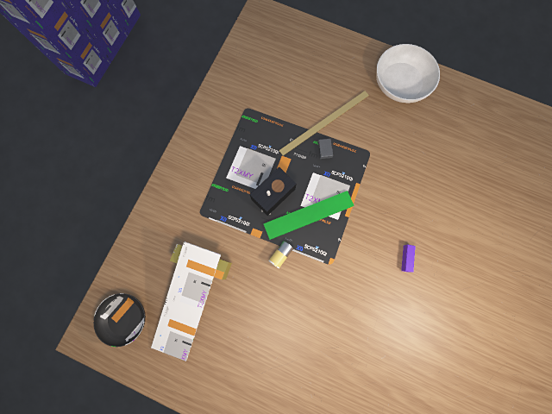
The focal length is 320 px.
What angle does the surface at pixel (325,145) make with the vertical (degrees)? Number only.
90

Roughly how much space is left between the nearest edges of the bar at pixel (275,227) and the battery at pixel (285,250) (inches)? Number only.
0.6

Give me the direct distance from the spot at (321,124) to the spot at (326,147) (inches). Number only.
2.3

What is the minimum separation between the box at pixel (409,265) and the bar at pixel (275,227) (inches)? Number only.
5.1

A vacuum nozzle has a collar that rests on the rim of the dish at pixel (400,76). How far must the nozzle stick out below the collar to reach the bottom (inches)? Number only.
1.3

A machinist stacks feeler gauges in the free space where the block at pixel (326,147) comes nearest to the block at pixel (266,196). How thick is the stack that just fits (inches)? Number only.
3.4

